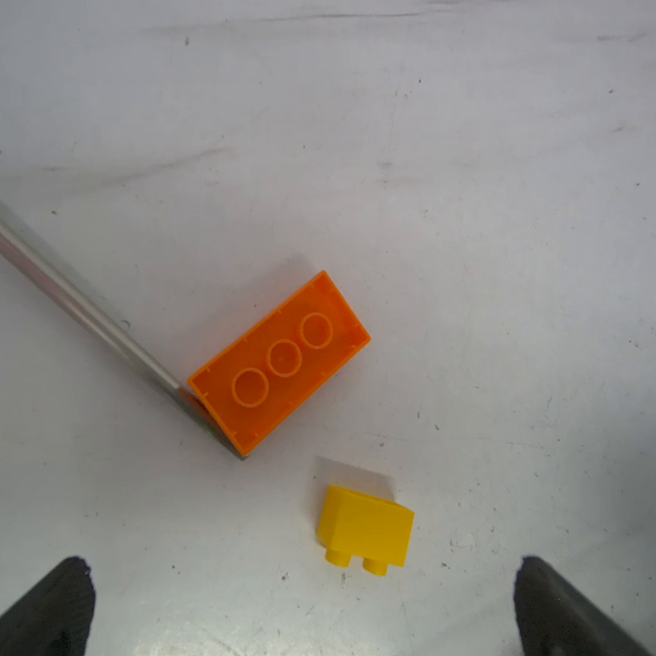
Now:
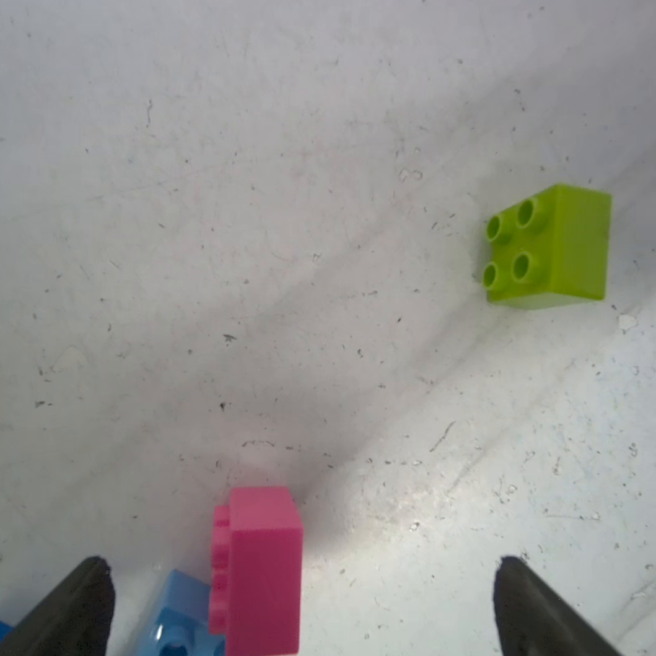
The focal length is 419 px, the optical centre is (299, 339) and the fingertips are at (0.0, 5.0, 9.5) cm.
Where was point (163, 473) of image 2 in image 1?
[491, 647]
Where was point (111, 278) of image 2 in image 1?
[503, 497]
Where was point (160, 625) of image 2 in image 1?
out of view
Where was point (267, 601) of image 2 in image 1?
out of view
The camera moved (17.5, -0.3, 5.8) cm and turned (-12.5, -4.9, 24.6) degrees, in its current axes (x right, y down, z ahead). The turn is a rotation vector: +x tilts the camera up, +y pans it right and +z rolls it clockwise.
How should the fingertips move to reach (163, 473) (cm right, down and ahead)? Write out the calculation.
Same point in image 1: (491, 647)
Lens distortion: small
Corrected for the turn = (491, 647) rotated by (12.5, 4.9, -24.6) degrees = (601, 434)
Shift in x = 601 - 163 = 438 px
Pixels from centre = 601 - 299 = 302 px
Depth = (focal length · move right - pixels from centre · move ahead) / shift = (419 · 17.5 - 302 · 5.8) / 438 = (7332.5 - 1751.6) / 438 = 5580.9 / 438 = 12.7 cm
Right of the camera ≈ -4.2 cm
Down from the camera ≈ 3.8 cm
Offset = (right, down, depth) - fingertips = (-4.2, 3.8, 12.7) - (0.0, 5.0, 9.5) = (-4.2, -1.2, 3.2) cm
If I closed now, would that point be between the fingertips? no
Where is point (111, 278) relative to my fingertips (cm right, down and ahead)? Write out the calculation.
Same point in image 1: (503, 497)
Lens distortion: small
Corrected for the turn = (503, 497) rotated by (12.5, 4.9, -24.6) degrees = (570, 301)
Shift in x = 570 - 111 = 459 px
Pixels from centre = 570 - 299 = 271 px
Depth = (focal length · move right - pixels from centre · move ahead) / shift = (419 · 17.5 - 271 · 5.8) / 459 = (7332.5 - 1571.8) / 459 = 5760.7 / 459 = 12.6 cm
Right of the camera = (x - centre x) · depth / focal length = (111 - 299) · 12.6 / 419 = -5.7 cm
Down from the camera = (y - centre y) · depth / focal length = (278 - 339) · 12.6 / 419 = -1.8 cm
Offset = (right, down, depth) - fingertips = (-5.7, -1.8, 12.6) - (0.0, 5.0, 9.5) = (-5.7, -6.8, 3.1) cm
If I closed now, would that point be between the fingertips? no
